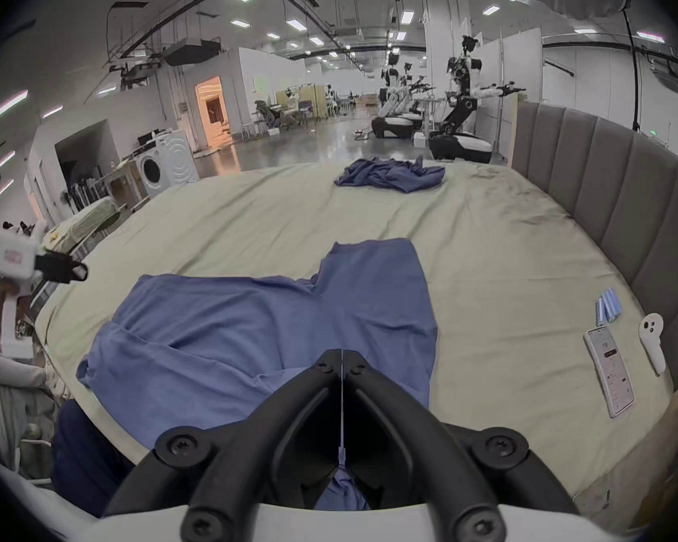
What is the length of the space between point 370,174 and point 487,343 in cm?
61.0

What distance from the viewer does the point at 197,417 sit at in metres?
0.21

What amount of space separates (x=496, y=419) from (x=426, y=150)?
3.33 meters

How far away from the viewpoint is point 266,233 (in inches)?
21.11

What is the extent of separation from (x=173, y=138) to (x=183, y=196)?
2222 millimetres

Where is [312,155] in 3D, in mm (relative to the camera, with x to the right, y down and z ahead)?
(-410, -1721, 3129)

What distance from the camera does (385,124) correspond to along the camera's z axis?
10.919 feet

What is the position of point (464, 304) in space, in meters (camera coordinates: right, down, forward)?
(0.196, 0.054, 0.324)

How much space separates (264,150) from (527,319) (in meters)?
4.87

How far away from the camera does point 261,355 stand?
28.6 centimetres

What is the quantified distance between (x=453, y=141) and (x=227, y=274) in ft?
8.09

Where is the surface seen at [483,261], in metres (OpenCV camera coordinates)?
(0.280, -0.016, 0.388)

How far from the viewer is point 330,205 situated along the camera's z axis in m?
0.61

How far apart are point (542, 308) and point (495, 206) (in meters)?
0.38

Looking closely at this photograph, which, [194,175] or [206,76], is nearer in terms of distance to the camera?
[194,175]

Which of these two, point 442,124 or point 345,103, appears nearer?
point 442,124

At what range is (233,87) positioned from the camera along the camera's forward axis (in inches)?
196.92

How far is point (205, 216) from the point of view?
66.8 centimetres

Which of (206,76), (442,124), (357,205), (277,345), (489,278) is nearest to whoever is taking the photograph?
(277,345)

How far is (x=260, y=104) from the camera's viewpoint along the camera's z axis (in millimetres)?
5303

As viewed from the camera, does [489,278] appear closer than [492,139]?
Yes

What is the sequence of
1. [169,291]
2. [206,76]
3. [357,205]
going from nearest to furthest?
[169,291]
[357,205]
[206,76]

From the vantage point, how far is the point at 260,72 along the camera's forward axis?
4936 mm
